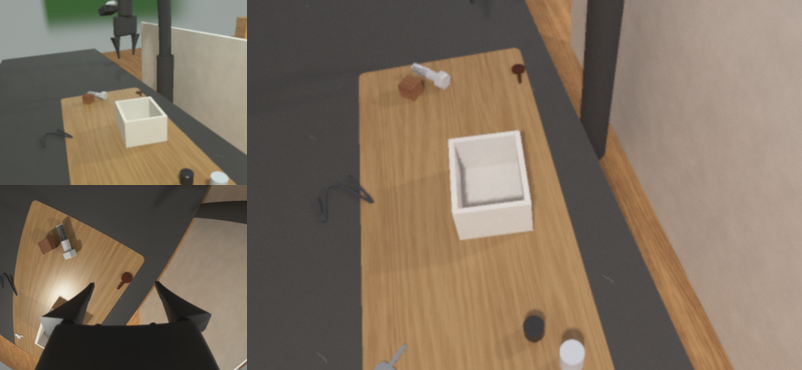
* **the bolt seen at (x=65, y=243) compared to the key seen at (x=125, y=279), nearer:** the bolt
* **farther one between the surface at (x=182, y=288) and the surface at (x=138, y=196):** the surface at (x=182, y=288)
* **distance between the key seen at (x=125, y=279) and the bolt seen at (x=65, y=243):** 14 centimetres
